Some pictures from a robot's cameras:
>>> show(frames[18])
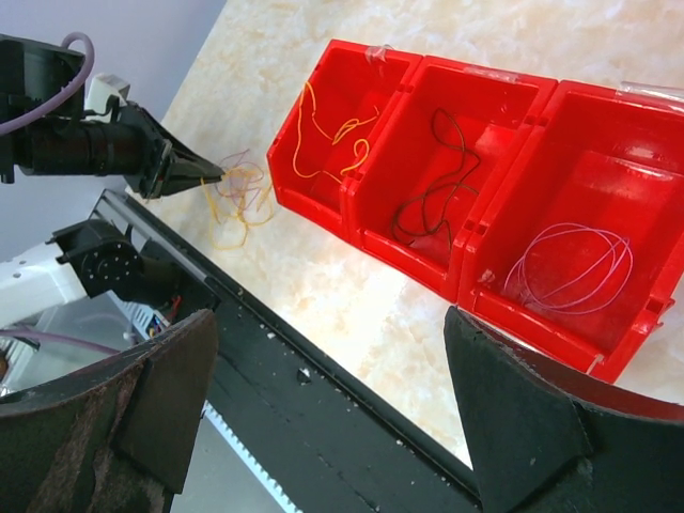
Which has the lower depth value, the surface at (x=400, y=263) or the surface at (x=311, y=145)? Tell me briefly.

The closer one is the surface at (x=400, y=263).

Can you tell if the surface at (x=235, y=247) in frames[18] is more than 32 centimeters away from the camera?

yes

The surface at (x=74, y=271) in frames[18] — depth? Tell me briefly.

The surface at (x=74, y=271) in frames[18] sits about 44.6 centimeters away.

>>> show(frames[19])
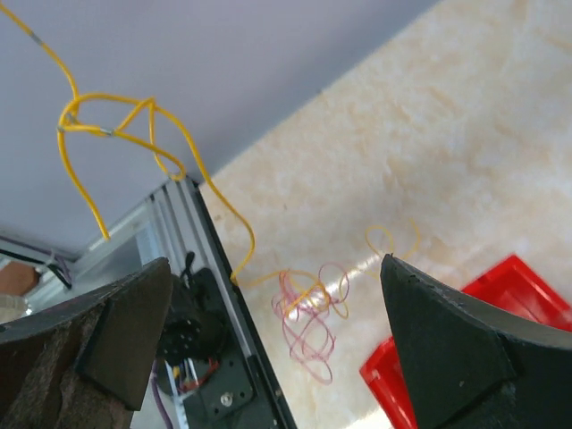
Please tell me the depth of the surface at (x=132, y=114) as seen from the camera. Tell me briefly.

Depth: 51.5 centimeters.

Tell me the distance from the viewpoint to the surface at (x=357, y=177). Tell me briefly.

48.2 centimeters, roughly.

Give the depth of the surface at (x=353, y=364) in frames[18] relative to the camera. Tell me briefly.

Depth: 41.4 centimeters.

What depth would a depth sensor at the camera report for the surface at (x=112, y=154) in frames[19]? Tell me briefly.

About 56.7 centimeters from the camera.

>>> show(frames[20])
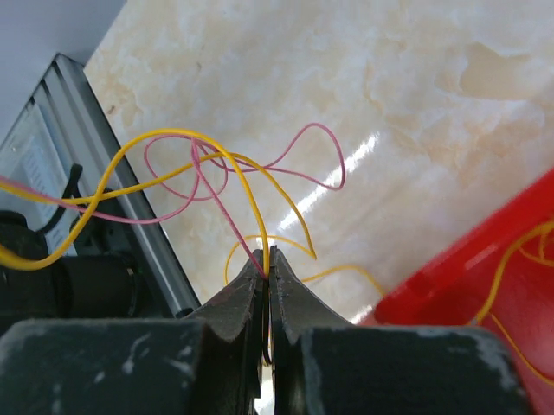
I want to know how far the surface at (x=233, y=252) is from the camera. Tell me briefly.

It's about 25.4 centimeters away.

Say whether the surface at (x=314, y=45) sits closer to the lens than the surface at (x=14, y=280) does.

no

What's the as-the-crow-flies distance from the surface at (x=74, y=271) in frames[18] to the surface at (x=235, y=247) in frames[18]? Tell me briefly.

They're about 18.2 centimeters apart.

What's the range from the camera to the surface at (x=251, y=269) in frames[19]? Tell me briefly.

Around 49.9 centimeters.

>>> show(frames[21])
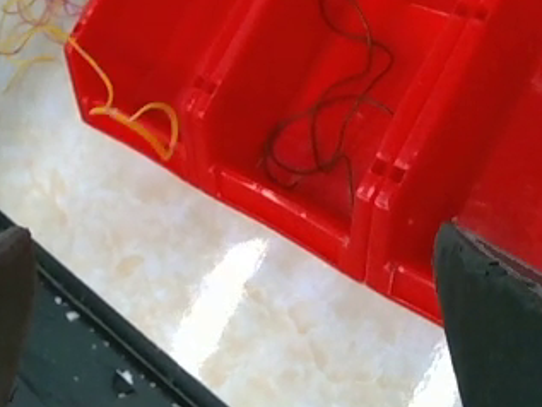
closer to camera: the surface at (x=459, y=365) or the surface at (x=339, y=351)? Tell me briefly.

The surface at (x=459, y=365) is closer.

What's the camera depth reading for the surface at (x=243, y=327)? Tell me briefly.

I'd say 42.5 centimeters.

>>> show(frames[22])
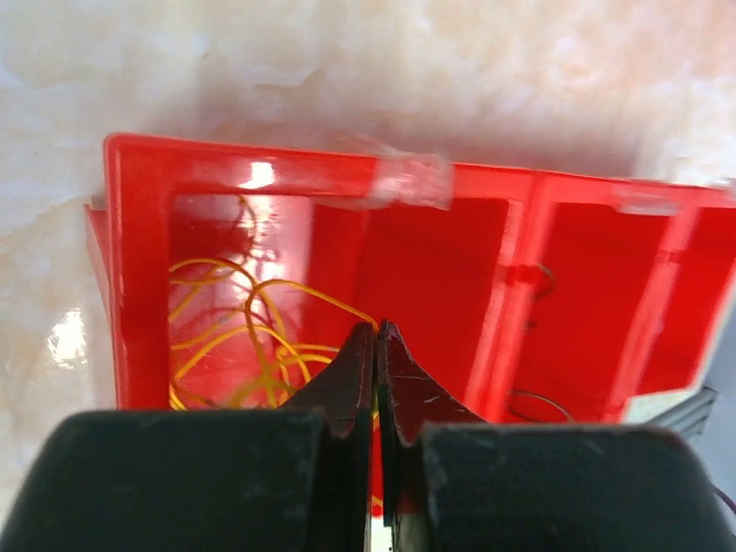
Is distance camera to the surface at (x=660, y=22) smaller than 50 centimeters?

yes

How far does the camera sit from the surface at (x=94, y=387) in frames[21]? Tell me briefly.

It's about 45.9 centimeters away.

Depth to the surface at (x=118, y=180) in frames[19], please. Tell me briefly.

The depth is 60.7 centimeters.

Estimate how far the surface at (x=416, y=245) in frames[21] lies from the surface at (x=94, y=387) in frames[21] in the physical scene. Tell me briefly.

24.2 centimeters or so.

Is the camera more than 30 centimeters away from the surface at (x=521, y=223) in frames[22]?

no

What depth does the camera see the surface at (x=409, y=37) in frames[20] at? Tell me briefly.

Estimated at 20.4 centimeters.

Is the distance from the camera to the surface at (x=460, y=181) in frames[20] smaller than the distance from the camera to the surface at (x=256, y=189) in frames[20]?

yes

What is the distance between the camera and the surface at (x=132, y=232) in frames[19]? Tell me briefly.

63.8 centimeters, roughly.

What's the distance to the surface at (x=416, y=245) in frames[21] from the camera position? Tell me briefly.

The camera is 35.9 centimeters from the surface at (x=416, y=245) in frames[21].

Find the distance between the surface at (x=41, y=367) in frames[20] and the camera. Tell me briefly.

3.1 centimeters.

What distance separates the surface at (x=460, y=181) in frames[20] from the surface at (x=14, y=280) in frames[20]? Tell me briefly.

approx 25.7 centimeters

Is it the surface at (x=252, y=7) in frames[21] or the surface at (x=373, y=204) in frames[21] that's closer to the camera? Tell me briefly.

It looks like the surface at (x=373, y=204) in frames[21] is nearer.

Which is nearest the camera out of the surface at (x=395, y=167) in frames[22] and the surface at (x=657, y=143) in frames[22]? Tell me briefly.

The surface at (x=395, y=167) in frames[22], I think.

